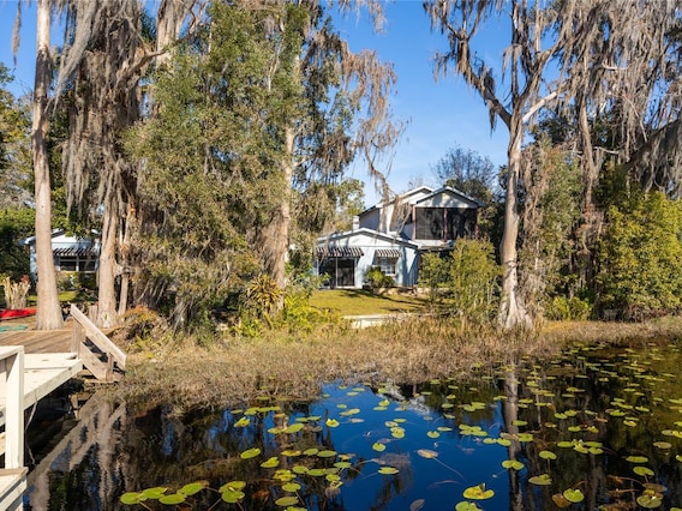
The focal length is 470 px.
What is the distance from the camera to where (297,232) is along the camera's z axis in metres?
11.7

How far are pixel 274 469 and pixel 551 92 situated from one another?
13.5m

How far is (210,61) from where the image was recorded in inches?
354

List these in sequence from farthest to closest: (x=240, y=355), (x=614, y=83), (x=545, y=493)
(x=614, y=83) > (x=240, y=355) > (x=545, y=493)

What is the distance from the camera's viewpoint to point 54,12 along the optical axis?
10.6 m

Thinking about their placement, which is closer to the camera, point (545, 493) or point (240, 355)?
point (545, 493)

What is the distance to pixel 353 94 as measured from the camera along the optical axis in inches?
499

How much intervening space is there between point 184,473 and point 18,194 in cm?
3536

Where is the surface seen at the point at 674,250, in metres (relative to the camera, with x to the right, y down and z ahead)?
(9.94, -0.16, 13.78)

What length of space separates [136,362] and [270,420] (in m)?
3.87

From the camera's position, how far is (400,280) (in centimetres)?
2499

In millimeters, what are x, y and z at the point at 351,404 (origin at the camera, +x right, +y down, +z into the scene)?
(145, 2094, 6553)

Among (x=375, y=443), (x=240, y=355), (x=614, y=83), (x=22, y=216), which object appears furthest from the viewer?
(x=22, y=216)

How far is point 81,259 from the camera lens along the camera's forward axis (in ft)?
82.9

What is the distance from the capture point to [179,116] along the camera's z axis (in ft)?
28.5

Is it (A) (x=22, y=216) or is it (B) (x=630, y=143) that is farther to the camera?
(A) (x=22, y=216)

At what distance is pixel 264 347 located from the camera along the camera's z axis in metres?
9.37

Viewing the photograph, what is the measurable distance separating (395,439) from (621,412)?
3.09 meters

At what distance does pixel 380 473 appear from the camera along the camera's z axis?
14.6ft

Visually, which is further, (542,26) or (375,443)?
(542,26)

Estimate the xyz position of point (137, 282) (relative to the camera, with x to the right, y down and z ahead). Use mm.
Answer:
(-4597, 611, 10664)

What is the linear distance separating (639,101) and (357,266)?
1440 centimetres

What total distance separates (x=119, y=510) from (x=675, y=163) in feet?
52.2
